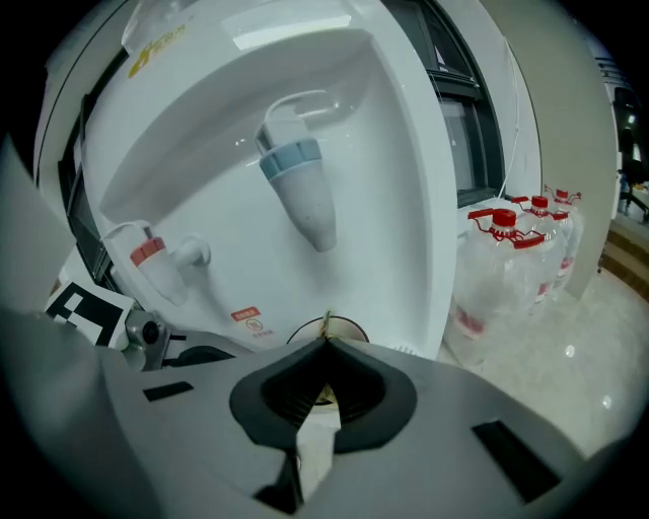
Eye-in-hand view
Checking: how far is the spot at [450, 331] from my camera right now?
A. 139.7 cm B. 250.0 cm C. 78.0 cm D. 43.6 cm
D
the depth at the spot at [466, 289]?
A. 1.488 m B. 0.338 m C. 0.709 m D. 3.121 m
B
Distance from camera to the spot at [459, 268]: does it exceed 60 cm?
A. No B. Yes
A
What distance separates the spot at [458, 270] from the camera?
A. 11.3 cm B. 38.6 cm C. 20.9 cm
B
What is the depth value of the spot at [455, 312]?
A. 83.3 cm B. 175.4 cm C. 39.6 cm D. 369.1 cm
C
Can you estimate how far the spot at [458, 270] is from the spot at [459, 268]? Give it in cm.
0.7 cm
